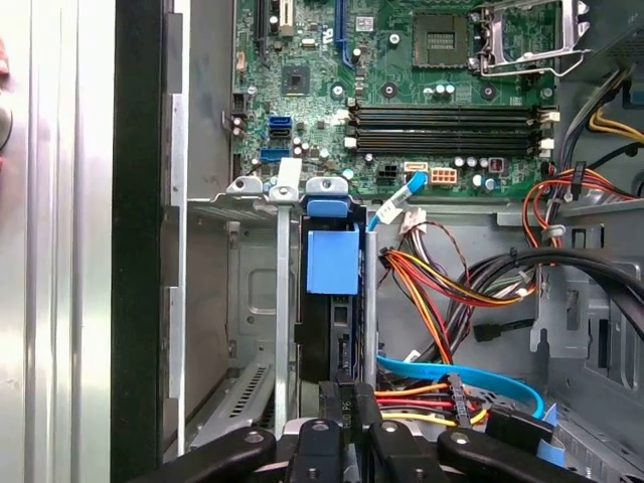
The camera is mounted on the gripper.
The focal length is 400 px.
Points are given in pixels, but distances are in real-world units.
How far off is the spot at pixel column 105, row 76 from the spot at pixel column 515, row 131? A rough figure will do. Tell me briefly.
Estimated: 33 centimetres.
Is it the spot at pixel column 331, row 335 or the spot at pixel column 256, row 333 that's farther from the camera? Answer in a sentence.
The spot at pixel column 256, row 333 is farther.
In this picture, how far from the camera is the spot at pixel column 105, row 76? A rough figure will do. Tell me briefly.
33 centimetres or so.
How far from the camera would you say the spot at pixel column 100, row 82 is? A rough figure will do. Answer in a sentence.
Its depth is about 33 centimetres.
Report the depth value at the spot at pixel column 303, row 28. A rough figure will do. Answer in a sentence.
The spot at pixel column 303, row 28 sits about 30 centimetres away.
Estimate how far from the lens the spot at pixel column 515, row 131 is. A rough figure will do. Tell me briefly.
About 29 centimetres from the camera.
